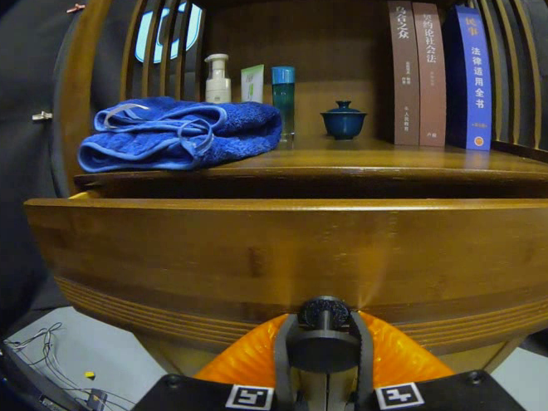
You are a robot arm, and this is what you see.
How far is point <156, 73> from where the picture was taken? 36.9 cm.
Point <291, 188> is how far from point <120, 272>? 13.9 cm.
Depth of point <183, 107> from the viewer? 23.1 cm.
